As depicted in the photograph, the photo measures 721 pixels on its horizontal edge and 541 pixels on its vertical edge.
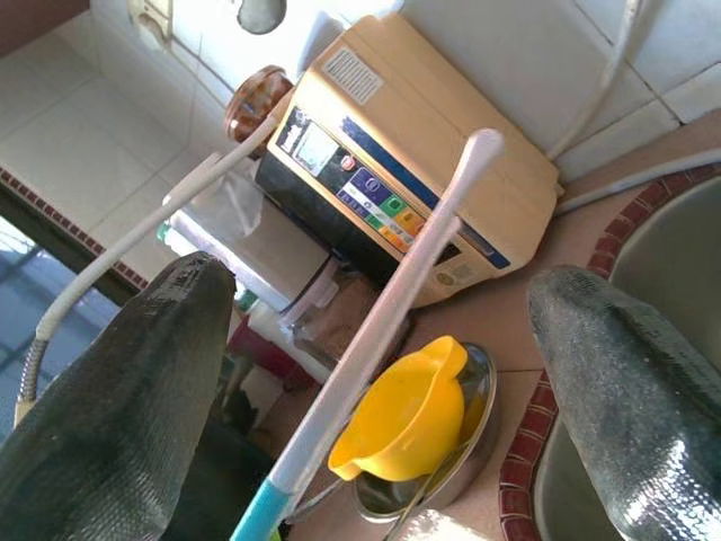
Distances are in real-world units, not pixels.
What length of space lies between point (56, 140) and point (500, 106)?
920 millimetres

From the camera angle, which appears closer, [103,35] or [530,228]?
[530,228]

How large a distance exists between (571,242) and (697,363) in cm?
38.2

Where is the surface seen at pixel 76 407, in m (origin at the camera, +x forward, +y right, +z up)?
(0.057, -0.036, -0.018)

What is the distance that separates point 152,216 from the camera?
1.438 feet

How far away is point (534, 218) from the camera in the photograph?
424 millimetres

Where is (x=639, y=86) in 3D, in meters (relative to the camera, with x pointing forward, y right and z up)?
(0.389, 0.247, 0.155)

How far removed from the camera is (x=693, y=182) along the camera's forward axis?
34.1 cm

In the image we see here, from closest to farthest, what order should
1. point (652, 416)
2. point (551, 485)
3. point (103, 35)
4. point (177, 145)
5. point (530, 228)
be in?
point (652, 416) < point (551, 485) < point (530, 228) < point (103, 35) < point (177, 145)

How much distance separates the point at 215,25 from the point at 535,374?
64.9 centimetres

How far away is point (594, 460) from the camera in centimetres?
7.5

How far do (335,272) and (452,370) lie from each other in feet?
0.861

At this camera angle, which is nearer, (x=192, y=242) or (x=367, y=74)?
(x=367, y=74)

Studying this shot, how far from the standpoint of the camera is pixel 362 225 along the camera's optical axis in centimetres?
49.6

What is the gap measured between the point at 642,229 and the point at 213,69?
2.232 ft

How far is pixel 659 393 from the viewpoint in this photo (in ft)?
0.203

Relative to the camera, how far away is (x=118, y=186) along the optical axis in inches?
37.74

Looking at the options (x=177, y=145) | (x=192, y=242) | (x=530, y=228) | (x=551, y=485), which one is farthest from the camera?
(x=177, y=145)

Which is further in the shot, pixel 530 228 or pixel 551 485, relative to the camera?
pixel 530 228

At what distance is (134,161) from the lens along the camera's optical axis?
978mm

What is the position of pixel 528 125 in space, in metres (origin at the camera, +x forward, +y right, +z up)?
(0.476, 0.183, 0.147)

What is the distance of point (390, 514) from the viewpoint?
309 millimetres

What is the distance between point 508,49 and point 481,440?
0.356 metres
